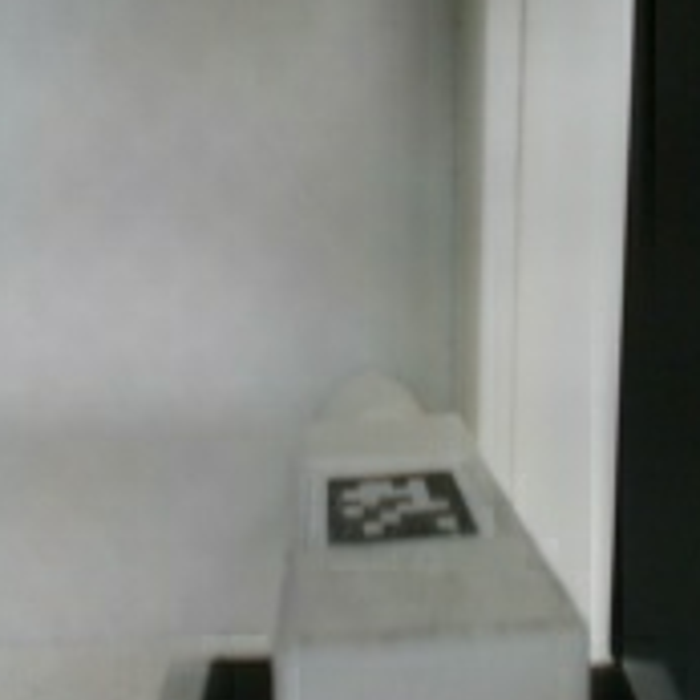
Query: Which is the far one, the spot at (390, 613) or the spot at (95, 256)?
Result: The spot at (95, 256), I'd say.
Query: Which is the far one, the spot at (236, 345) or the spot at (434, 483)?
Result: The spot at (236, 345), I'd say.
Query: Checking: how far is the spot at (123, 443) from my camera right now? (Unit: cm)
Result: That's 14.8 cm.
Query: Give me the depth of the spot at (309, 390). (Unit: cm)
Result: About 14.9 cm from the camera.
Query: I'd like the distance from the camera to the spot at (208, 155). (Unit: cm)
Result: It's 14.4 cm away.
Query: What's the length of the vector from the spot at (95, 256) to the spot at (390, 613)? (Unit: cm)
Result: Best guess: 10.6 cm.
